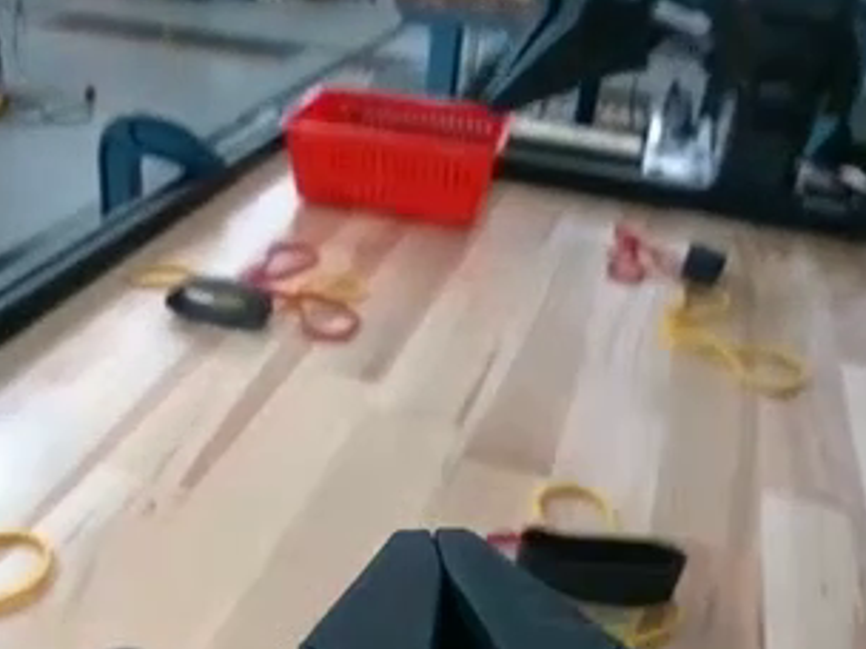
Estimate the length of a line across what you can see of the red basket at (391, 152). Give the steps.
Physical size ≈ 13.8 cm
Edges: (290, 136), (492, 170)
Size in pixels = √((492 - 290)² + (170 - 136)²) = 205 px
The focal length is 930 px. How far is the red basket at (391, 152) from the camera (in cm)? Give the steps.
Distance from the camera = focal length × physical size / size in pixels = 930 × 13.8 / 205 = 62.6 cm
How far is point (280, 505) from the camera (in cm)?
36.9
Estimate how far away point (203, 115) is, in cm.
377.4
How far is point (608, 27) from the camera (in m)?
0.460
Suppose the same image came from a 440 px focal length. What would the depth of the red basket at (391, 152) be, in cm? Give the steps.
Distance from the camera = focal length × physical size / size in pixels = 440 × 13.8 / 205 = 29.6 cm
